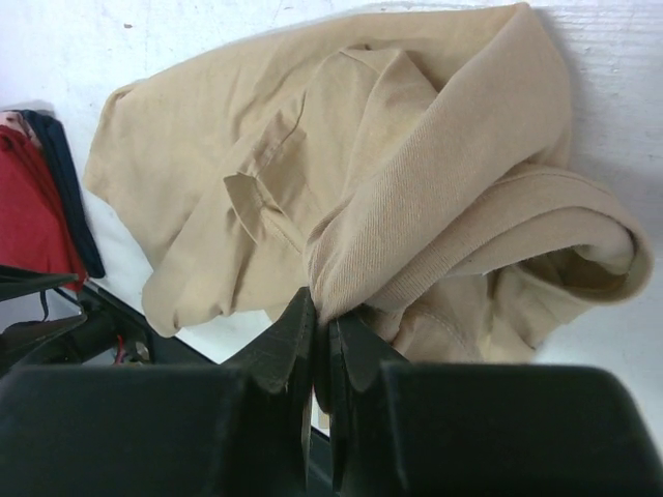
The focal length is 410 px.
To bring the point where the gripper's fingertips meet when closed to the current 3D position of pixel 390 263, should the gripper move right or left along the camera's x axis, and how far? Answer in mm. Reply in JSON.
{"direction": "right", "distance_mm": 20}

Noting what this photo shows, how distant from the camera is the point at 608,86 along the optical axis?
17.3cm

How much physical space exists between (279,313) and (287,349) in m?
0.27

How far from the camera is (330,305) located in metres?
0.12

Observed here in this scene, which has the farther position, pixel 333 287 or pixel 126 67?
pixel 126 67

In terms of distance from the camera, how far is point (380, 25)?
0.22 metres

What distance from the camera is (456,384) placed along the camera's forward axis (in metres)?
0.03

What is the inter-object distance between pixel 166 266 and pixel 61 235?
0.20 metres

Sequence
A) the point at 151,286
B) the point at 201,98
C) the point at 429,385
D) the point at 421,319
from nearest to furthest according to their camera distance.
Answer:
the point at 429,385, the point at 421,319, the point at 201,98, the point at 151,286

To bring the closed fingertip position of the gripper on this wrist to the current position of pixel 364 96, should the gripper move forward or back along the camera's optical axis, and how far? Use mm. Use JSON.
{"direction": "forward", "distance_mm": 71}

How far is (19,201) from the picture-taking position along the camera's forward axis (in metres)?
0.50

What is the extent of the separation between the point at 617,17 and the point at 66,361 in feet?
2.09

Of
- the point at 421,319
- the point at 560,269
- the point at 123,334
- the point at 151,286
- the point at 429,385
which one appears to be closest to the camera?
the point at 429,385

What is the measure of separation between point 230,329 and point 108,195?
0.687 ft

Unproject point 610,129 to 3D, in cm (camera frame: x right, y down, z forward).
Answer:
(12.4, -5.2, 17.8)

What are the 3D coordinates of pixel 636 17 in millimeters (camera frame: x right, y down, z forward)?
(122, -92, 161)

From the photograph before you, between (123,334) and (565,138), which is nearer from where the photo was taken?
(565,138)

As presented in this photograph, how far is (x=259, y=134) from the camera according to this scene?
0.925 feet

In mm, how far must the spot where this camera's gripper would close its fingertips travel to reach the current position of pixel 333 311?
34

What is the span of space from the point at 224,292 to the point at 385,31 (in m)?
0.25

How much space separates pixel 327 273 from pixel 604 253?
0.395 ft

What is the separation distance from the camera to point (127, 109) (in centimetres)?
37.9

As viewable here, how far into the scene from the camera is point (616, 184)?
184 mm

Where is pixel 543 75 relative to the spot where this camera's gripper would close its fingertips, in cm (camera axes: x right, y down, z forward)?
(8.7, -8.6, 1.0)

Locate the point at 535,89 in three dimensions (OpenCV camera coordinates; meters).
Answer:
(0.079, -0.060, 0.155)

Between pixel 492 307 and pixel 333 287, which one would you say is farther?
pixel 492 307

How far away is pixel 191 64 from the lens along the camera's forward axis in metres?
0.31
